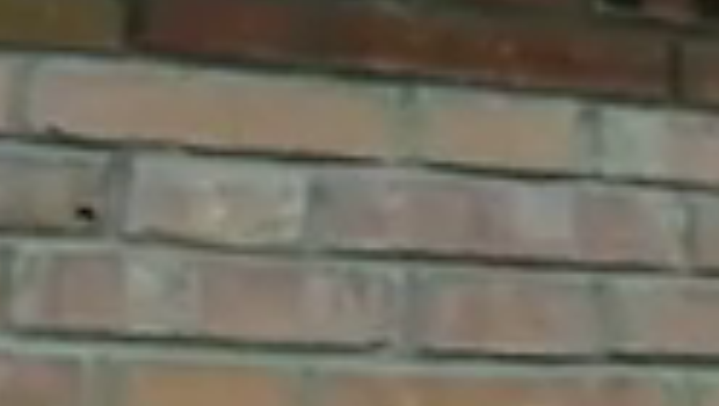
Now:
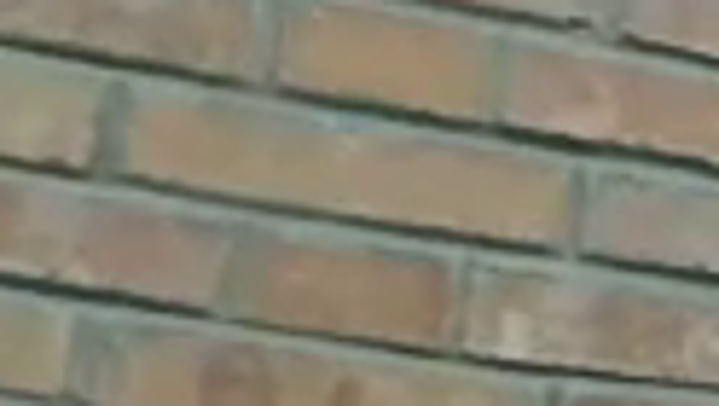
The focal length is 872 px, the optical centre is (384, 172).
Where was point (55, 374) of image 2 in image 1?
out of view
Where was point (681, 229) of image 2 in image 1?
out of view
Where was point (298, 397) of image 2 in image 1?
out of view
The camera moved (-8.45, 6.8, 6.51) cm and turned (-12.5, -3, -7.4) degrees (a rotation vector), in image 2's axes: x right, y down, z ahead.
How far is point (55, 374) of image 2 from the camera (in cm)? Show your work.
Match in image 1: out of view, so can't triangulate
Depth by eye ≈ 41.2 cm
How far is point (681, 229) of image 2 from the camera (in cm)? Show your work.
Match in image 1: out of view, so can't triangulate
Depth by eye ≈ 45.1 cm
